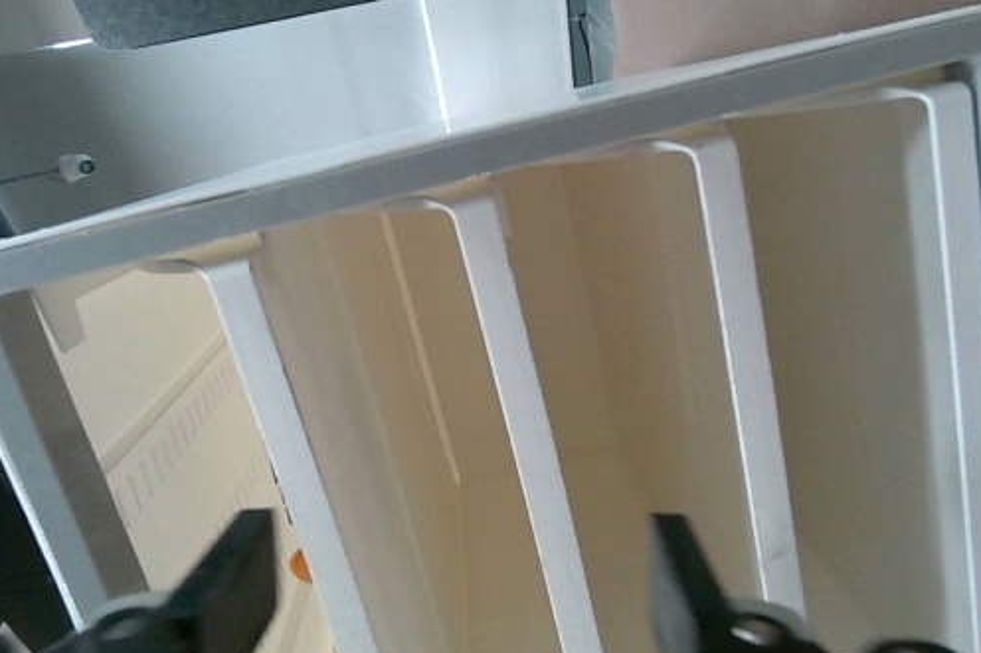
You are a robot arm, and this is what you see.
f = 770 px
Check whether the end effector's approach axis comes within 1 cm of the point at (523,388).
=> no
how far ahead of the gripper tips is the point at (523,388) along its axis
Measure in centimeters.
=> 5.6 cm
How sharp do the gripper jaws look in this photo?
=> Blurry and out of focus
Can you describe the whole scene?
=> A pale plastic unit with several open compartments fills most of the view, seen at a tilt. The compartments look mostly empty, with cream-coloured insides and lighter dividers between them. Two dark gripper jaws reach in from the bottom edge, and a white object on a thin cable is at the upper left.
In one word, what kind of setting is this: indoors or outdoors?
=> Indoors
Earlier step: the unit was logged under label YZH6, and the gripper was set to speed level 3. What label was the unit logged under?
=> YZH6
